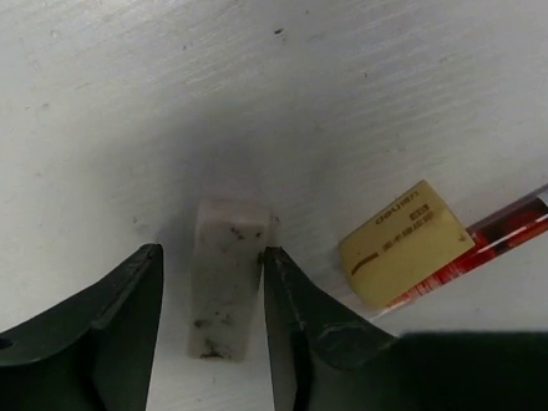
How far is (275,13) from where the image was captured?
0.121m

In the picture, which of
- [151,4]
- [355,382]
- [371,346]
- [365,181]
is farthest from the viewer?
[365,181]

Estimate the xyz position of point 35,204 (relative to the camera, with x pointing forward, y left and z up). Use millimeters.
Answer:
(143, 73, 0)

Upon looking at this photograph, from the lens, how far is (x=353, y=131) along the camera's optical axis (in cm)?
13.6

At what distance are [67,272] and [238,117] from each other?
0.077m

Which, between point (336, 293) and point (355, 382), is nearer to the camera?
point (355, 382)

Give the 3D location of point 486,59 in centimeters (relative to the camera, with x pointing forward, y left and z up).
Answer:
(12.8, -5.3, 3.7)

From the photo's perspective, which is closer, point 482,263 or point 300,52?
point 300,52

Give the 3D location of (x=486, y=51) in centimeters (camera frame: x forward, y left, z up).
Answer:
(12.7, -5.3, 3.9)

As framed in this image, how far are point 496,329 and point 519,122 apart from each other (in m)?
0.072

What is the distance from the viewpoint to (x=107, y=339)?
0.272 feet

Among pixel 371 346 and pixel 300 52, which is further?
pixel 300 52

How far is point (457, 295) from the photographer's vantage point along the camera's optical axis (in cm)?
16.2

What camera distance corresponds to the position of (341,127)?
5.31 inches

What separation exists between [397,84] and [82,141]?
0.287ft

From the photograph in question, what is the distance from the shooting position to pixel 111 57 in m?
0.124

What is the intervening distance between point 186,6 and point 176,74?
0.017 meters

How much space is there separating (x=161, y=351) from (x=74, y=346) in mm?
106

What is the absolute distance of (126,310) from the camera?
9.7 centimetres

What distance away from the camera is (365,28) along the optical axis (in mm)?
123

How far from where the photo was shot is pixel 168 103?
0.427 ft

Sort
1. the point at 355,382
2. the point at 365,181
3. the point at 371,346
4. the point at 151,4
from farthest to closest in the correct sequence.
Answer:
the point at 365,181 → the point at 151,4 → the point at 371,346 → the point at 355,382

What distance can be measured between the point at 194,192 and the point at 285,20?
0.176 ft
